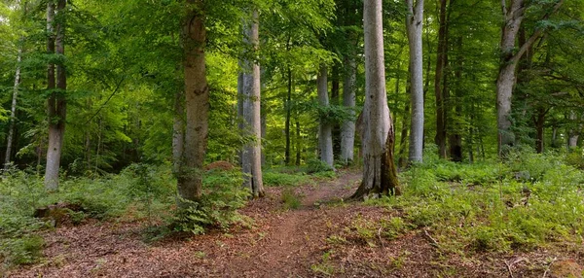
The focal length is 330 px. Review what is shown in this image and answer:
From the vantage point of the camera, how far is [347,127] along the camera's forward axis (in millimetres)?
15688

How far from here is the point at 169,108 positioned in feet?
19.9

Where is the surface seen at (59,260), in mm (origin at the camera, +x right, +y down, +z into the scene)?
(-3003, 1580, 4254)

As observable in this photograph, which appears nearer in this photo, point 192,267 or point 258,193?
point 192,267

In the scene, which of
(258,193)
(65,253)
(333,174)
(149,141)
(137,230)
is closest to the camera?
(65,253)

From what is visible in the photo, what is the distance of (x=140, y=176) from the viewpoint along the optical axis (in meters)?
5.13

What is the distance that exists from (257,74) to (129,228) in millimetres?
4569

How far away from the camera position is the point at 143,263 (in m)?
4.05

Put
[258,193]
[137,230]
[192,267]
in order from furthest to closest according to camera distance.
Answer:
[258,193] → [137,230] → [192,267]

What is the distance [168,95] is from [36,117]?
362 inches

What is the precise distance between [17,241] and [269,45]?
17.4 feet

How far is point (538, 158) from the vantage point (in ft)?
23.6

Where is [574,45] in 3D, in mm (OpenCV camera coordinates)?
(9854, -3273, 11461)

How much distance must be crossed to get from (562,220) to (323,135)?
1070 cm

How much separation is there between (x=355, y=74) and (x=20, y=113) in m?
20.7

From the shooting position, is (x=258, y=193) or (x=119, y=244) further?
(x=258, y=193)

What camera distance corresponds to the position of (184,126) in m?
6.62

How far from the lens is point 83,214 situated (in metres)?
6.74

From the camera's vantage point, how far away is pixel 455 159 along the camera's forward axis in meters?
14.5

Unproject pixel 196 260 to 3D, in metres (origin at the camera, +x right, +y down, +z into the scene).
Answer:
(-1.22, 1.54, 4.18)

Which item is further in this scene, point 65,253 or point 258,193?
point 258,193

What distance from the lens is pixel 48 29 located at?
33.8 feet

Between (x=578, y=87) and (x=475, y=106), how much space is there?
6.12m
